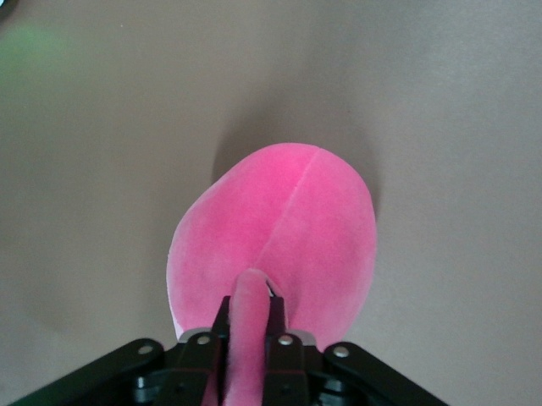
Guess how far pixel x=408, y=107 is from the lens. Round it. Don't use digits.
twenty-four centimetres
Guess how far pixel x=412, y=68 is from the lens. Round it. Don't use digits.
twenty-three centimetres
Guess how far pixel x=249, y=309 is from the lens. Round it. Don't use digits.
thirteen centimetres
